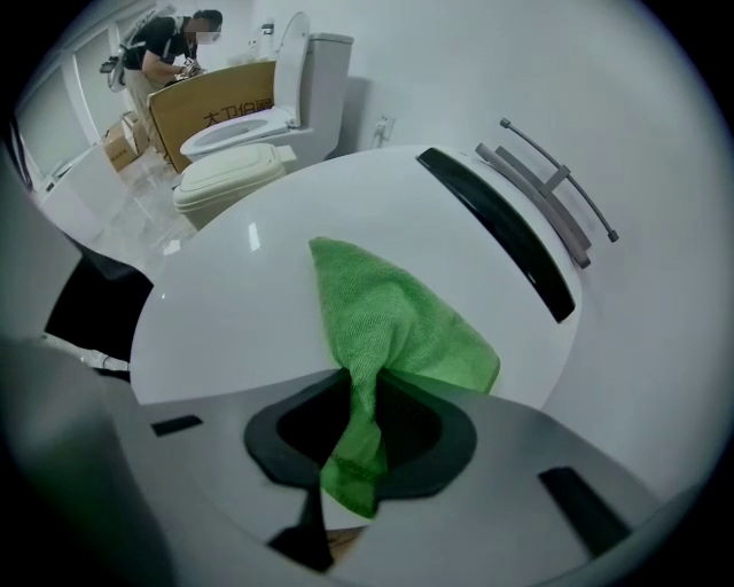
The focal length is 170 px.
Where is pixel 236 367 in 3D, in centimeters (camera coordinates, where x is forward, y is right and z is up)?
(10.7, -9.9, -6.0)

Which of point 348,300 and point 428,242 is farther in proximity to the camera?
point 428,242

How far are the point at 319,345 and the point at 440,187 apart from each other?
0.23 metres

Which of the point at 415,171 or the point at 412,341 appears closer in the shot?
the point at 412,341

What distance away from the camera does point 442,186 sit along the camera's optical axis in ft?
0.66

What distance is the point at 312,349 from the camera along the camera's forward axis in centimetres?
12.0

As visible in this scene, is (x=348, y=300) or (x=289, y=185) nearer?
(x=348, y=300)

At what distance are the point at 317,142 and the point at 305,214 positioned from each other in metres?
0.60

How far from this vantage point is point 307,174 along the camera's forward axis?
0.633ft

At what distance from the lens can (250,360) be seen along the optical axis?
4.33 inches

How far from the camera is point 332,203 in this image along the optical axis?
173 mm

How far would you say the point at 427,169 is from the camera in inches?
8.39

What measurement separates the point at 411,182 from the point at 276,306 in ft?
0.68

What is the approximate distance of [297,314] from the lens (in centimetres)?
12.8

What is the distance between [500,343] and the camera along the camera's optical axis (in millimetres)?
128

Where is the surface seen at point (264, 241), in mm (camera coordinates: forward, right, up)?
(150, -99, 45)

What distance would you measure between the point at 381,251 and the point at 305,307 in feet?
0.27
